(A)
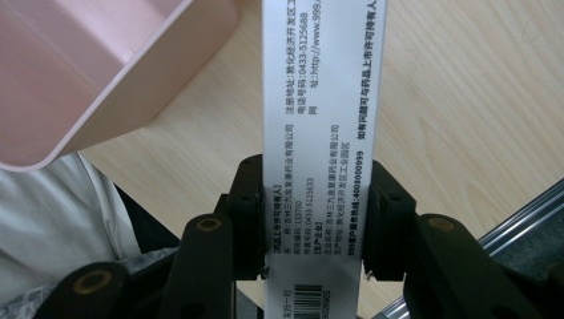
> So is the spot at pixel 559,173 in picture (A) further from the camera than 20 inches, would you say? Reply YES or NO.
NO.
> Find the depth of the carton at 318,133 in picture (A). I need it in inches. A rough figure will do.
3
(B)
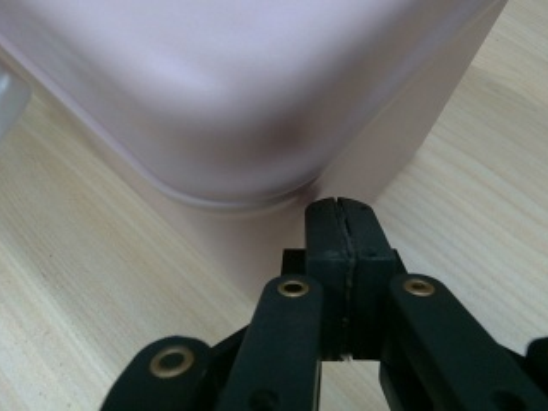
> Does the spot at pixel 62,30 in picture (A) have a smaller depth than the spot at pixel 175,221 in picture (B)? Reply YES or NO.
NO.
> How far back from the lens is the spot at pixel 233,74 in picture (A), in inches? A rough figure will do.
10
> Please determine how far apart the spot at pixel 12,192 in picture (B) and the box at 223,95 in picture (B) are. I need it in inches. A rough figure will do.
8
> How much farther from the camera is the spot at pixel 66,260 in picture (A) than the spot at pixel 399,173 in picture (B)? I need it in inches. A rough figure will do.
3
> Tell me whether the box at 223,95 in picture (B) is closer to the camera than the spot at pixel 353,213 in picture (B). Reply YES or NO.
YES.
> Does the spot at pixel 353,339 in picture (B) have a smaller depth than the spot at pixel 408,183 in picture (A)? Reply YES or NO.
YES.
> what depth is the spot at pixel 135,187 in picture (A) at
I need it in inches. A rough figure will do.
11
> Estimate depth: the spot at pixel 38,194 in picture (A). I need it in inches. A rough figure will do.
11
